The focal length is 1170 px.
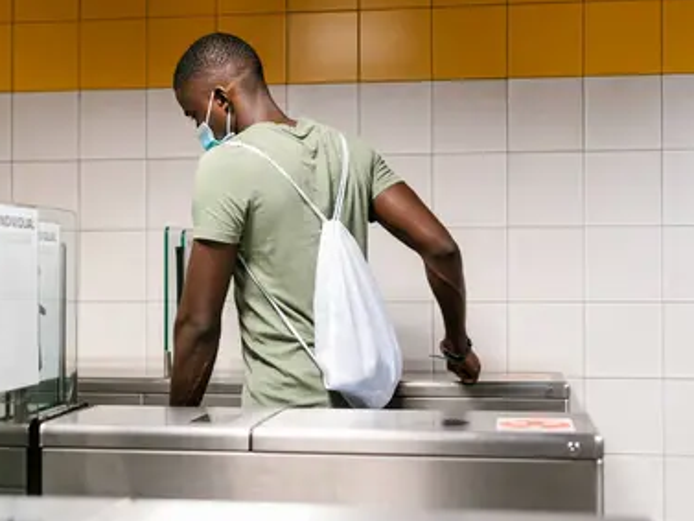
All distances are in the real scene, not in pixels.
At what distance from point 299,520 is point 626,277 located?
112 inches

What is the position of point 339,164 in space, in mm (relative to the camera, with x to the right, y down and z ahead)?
(-16, -208, 2542)

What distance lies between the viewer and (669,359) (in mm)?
3890

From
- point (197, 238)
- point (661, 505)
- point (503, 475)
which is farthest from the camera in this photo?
point (661, 505)

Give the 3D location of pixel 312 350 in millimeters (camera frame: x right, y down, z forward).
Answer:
(-73, 188, 2439)

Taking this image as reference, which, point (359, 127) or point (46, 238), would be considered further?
point (359, 127)

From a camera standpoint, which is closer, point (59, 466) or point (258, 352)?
point (59, 466)

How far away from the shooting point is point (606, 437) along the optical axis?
3.91 m

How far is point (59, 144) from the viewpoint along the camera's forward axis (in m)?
4.12

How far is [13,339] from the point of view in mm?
1971

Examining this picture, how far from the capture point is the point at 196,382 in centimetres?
237

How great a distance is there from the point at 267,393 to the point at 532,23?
6.55 feet

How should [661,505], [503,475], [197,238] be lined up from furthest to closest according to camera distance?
[661,505] → [197,238] → [503,475]

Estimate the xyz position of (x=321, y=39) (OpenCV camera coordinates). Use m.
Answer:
(-0.09, -0.76, 4.01)

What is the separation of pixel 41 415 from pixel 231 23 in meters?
2.28

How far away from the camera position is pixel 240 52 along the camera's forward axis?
2826 millimetres

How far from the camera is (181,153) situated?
406cm

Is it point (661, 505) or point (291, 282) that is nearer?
point (291, 282)

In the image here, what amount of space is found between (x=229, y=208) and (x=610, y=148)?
193 centimetres

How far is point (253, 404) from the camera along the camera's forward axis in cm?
248

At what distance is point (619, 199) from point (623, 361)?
1.75 feet

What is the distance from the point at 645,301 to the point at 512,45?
0.96 meters

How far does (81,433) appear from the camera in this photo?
197 centimetres
